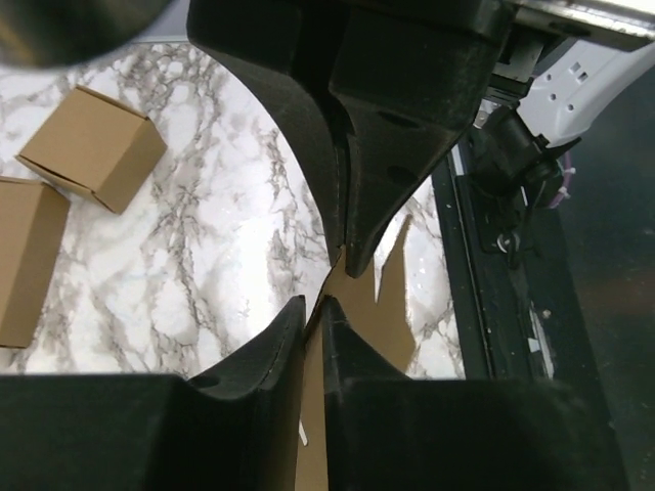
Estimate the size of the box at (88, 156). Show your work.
Actual size ≈ 11.6 cm
Endpoints: (66, 189), (124, 105)
Size in pixels = √((124 − 66)² + (189 − 105)²) = 102 px
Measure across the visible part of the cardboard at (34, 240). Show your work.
Actual size ≈ 16.7 cm
Endpoints: (34, 181), (34, 330)
Size in pixels = 330 − 181 = 149 px
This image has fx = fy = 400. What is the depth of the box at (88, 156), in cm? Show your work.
Distance = focal length × actual size ÷ size in pixels = 400 × 11.6 ÷ 102 = 45.5 cm
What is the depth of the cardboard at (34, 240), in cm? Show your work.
Distance = focal length × actual size ÷ size in pixels = 400 × 16.7 ÷ 149 = 44.8 cm
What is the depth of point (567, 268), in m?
0.505
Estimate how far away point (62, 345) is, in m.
0.445
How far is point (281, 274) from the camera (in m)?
0.484
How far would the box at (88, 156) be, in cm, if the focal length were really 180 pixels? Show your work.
Distance = focal length × actual size ÷ size in pixels = 180 × 11.6 ÷ 102 = 20.5 cm
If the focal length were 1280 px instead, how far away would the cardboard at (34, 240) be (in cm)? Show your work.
Distance = focal length × actual size ÷ size in pixels = 1280 × 16.7 ÷ 149 = 143.5 cm
